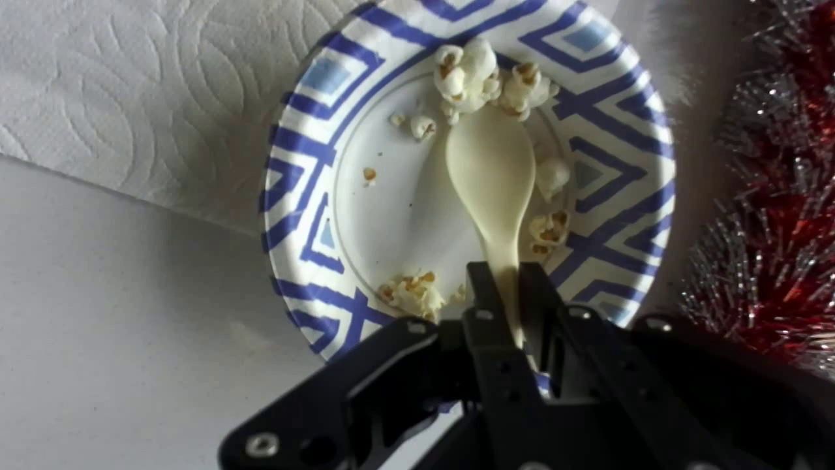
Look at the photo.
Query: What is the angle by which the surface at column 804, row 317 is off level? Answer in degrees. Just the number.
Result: 29
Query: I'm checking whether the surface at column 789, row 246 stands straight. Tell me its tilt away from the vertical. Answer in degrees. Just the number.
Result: 34
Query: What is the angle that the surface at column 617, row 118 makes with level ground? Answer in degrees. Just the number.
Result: 56
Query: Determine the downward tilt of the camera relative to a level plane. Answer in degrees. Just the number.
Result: 70
